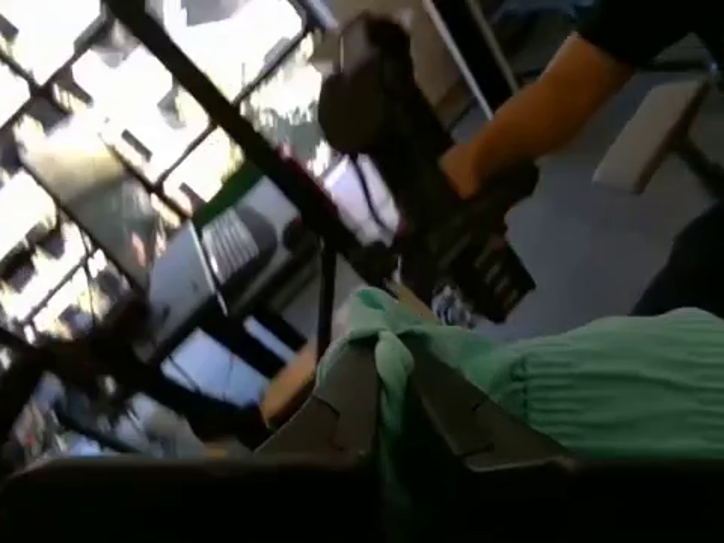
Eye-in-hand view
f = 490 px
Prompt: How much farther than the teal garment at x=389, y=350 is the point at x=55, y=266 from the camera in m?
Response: 2.50 metres

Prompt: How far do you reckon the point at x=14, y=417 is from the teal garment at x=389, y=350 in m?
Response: 0.62 metres

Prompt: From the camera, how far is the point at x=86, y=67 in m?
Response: 2.32 metres

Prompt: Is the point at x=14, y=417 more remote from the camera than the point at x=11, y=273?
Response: no

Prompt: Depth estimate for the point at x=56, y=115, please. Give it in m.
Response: 2.39 metres

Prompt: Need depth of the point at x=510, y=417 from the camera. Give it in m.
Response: 0.07 metres

